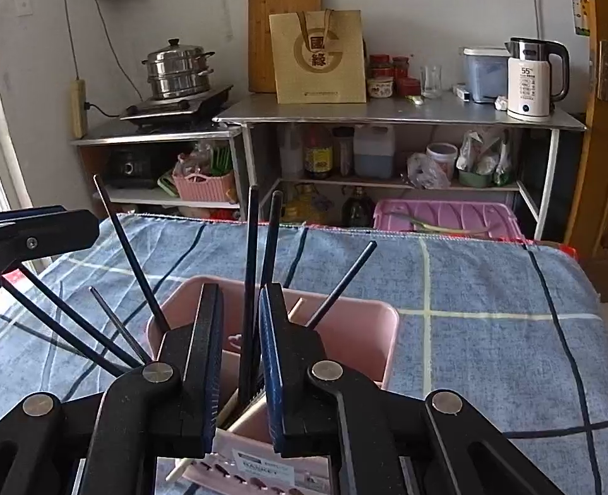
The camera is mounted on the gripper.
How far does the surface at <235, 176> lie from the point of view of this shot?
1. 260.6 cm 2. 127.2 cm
2

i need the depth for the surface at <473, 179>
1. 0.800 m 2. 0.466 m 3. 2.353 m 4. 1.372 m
4

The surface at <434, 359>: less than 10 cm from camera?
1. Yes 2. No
2

